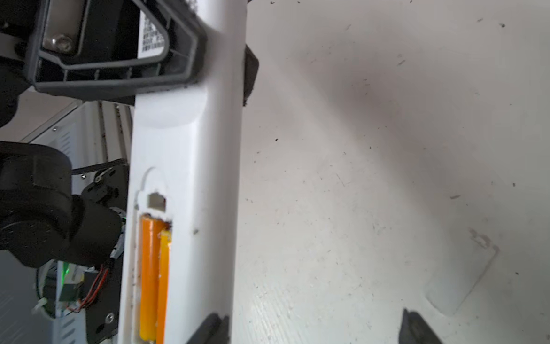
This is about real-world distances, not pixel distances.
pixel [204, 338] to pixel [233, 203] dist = 42 millimeters
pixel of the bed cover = no bed cover in this image
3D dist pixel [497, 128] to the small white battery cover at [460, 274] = 130 millimeters
